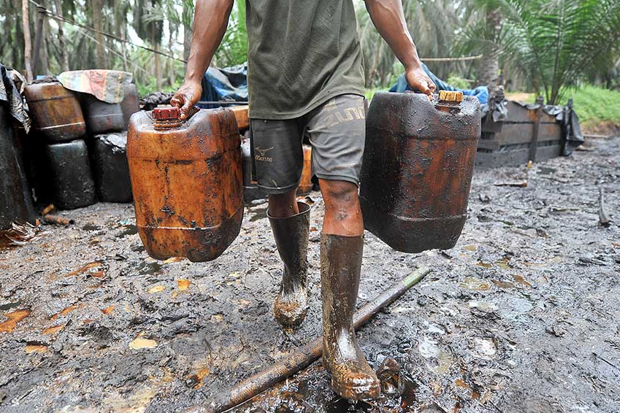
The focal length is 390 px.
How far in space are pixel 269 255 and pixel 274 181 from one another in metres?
1.20

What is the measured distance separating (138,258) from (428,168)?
81.9 inches

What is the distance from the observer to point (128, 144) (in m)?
1.37

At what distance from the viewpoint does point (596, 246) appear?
2810mm

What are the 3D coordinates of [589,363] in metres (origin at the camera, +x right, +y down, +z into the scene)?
(1.05, 0.59, 1.51)

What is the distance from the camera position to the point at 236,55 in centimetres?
827

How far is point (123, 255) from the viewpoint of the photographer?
2.69 meters

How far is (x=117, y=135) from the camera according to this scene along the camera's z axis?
3.98 metres

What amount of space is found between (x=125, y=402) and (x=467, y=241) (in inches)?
98.5

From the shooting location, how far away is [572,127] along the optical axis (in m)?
8.01

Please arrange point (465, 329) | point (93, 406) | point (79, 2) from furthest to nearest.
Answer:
point (79, 2) → point (465, 329) → point (93, 406)

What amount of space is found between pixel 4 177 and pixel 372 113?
2.85 m

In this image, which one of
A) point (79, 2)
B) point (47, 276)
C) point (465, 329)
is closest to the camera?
point (465, 329)

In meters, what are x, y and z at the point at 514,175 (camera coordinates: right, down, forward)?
(3.10, -0.47, 6.04)

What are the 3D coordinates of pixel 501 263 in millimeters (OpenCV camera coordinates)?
(1232, 365, 2566)

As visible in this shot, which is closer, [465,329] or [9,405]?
[9,405]

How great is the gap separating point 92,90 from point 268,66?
319cm

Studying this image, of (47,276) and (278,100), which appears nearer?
(278,100)

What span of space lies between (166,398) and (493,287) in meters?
1.74

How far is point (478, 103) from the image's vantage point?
1.49 meters

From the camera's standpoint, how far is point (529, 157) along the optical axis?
7.25m

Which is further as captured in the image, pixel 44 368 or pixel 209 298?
pixel 209 298

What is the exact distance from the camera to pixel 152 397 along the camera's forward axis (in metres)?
1.32
